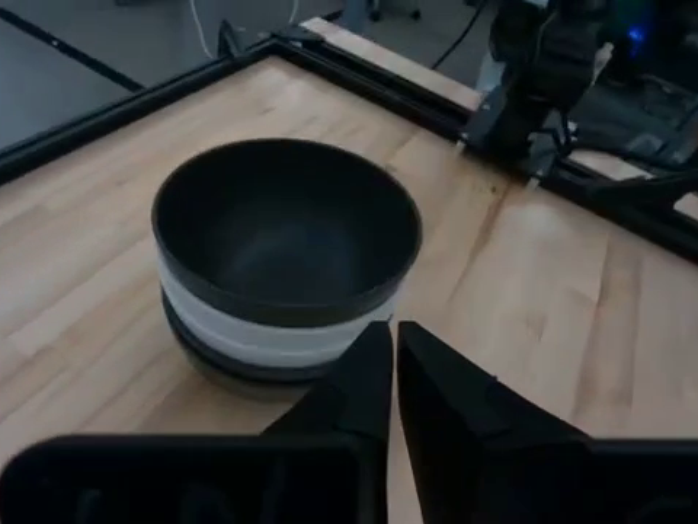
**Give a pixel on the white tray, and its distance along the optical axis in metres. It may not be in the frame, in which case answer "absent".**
absent

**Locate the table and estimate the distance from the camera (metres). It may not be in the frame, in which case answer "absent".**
(525, 320), 0.46 m

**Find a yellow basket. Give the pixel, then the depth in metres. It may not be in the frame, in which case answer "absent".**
absent

